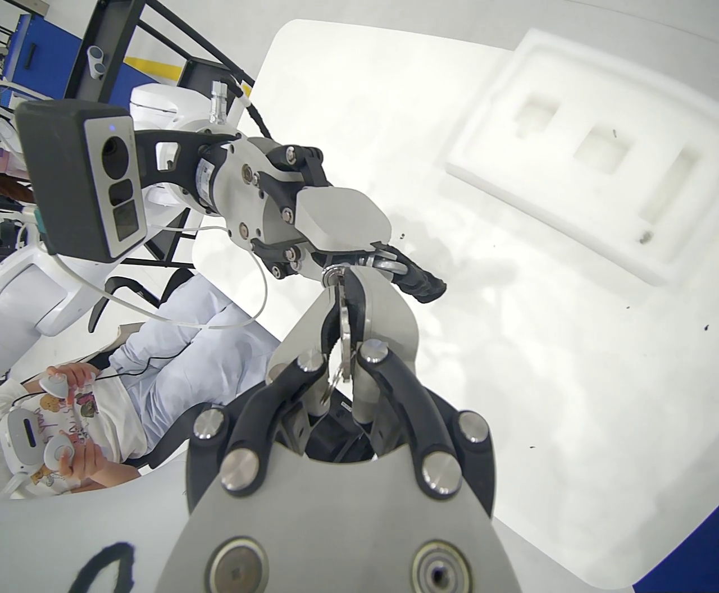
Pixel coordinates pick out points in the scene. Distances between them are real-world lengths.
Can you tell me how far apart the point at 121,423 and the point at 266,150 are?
898 millimetres

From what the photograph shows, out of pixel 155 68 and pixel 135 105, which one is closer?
pixel 135 105

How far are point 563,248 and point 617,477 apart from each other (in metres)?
0.306

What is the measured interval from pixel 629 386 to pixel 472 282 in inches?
9.12

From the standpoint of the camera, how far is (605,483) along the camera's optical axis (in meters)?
0.308

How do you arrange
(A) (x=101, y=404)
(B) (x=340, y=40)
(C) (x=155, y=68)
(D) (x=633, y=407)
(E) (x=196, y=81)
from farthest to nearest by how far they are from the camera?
(C) (x=155, y=68) → (E) (x=196, y=81) → (A) (x=101, y=404) → (B) (x=340, y=40) → (D) (x=633, y=407)

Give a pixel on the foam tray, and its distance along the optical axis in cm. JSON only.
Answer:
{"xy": [560, 184], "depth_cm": 31.3}

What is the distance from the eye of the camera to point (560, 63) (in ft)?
1.001

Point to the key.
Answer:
(344,332)

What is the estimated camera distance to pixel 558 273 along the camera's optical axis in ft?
1.120

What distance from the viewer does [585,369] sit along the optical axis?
32.6cm

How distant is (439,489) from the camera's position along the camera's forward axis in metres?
0.053

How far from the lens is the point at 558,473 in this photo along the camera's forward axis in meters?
0.335

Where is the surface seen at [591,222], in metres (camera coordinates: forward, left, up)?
(0.298, -0.289, 0.075)

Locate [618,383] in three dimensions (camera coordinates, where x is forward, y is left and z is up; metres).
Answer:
(0.309, -0.341, -0.123)

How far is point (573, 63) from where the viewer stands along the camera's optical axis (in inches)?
11.76

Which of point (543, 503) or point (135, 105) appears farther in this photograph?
point (543, 503)

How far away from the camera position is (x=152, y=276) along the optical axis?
1886 millimetres

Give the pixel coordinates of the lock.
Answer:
[335, 273]

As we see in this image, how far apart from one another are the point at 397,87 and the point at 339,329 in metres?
0.488
